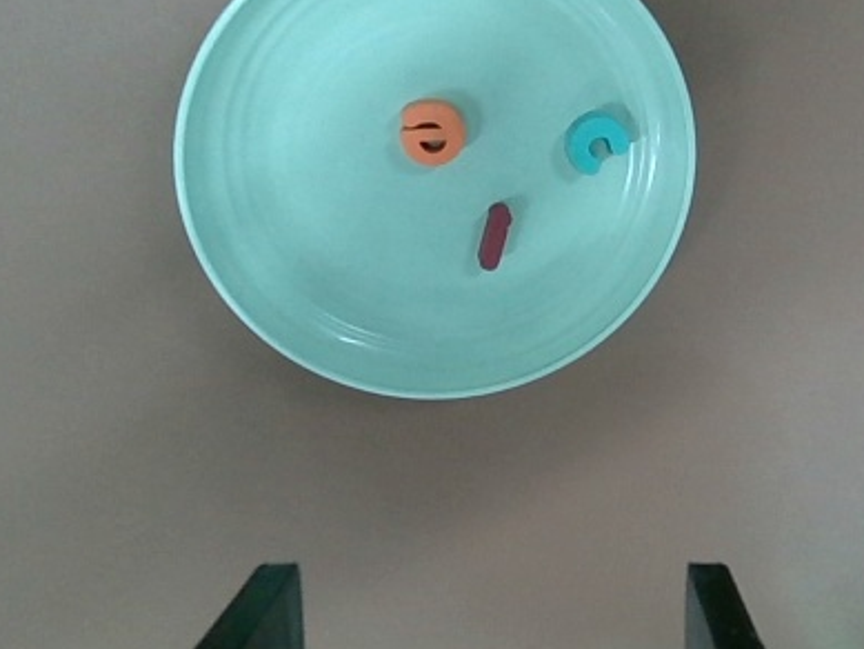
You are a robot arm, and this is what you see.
Checking: how far is the round pale mint-green plate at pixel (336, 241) from my camera right now? No need to be exact.
Answer:
~36 cm
In the picture from the camera on the wrist, what's the up/down difference between the round pale mint-green plate and the gripper's direction line? No need to be exact.
Answer:
6 cm up
Tell me whether the round pale mint-green plate sits left of the fingers.
Answer:
yes
